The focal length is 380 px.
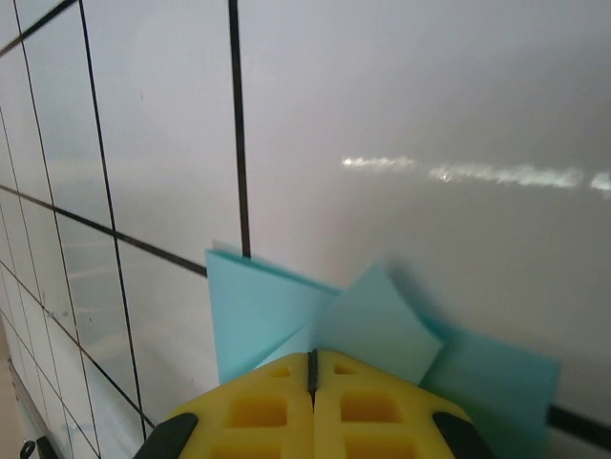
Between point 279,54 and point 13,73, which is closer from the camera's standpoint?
point 279,54

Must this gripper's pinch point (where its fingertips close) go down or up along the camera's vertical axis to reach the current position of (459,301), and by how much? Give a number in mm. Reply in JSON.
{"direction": "up", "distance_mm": 22}

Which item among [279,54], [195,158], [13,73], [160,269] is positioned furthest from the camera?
[13,73]

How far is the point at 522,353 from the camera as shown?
0.061m

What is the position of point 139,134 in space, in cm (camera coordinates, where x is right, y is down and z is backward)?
(-6.1, -3.6, -13.8)

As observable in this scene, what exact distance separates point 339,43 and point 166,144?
7.6 cm

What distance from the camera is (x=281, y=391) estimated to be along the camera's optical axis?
0.071 meters

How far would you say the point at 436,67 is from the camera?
0.062 m

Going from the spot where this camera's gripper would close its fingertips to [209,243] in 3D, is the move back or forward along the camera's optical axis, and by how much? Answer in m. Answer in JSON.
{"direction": "forward", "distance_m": 0.027}

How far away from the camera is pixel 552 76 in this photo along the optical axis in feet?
0.169

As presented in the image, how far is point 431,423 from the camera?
6.0cm

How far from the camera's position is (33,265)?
32.3 centimetres

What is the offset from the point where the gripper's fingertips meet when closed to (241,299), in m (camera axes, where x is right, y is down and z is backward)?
(-0.021, -0.015, -0.019)

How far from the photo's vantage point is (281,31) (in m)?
0.083

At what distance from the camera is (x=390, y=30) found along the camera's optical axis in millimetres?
66

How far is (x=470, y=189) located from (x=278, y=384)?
0.164ft

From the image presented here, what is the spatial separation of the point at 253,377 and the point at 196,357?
7.6 cm

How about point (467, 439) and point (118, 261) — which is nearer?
point (467, 439)

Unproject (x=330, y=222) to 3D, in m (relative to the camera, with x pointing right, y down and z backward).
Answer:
(0.006, -0.002, -0.084)

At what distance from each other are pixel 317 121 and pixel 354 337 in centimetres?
4.8

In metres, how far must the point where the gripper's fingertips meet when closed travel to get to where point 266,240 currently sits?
0.036

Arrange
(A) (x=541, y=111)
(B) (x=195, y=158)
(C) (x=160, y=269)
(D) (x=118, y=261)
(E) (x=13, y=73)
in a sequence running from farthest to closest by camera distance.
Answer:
(E) (x=13, y=73) > (D) (x=118, y=261) > (C) (x=160, y=269) > (B) (x=195, y=158) > (A) (x=541, y=111)

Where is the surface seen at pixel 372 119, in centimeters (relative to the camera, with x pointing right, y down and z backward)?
(1.3, -2.2, -7.2)

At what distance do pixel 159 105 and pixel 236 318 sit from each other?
0.074 meters

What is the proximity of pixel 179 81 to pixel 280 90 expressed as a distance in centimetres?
4.5

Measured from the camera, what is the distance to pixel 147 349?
0.176m

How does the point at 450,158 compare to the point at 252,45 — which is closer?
the point at 450,158
